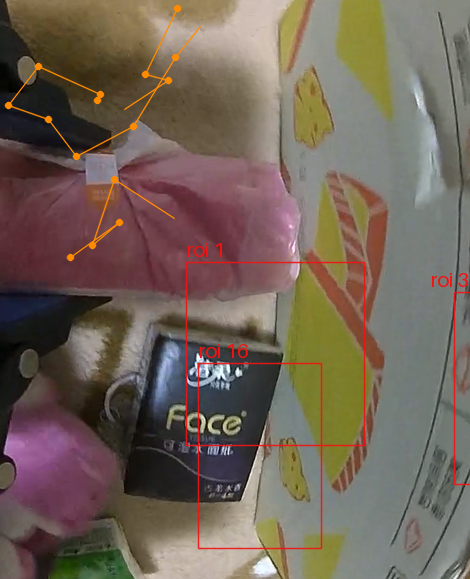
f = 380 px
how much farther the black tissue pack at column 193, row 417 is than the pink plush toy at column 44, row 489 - 1.3 inches
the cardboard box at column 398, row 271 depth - 3.2 inches
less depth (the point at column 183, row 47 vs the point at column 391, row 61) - the point at column 391, row 61
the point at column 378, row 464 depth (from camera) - 3.4 inches
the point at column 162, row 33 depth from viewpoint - 4.6 inches
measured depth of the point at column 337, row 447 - 4.2 inches
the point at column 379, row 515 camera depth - 3.2 inches
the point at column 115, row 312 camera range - 5.1 inches
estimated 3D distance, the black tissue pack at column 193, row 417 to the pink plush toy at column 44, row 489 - 2.2 inches
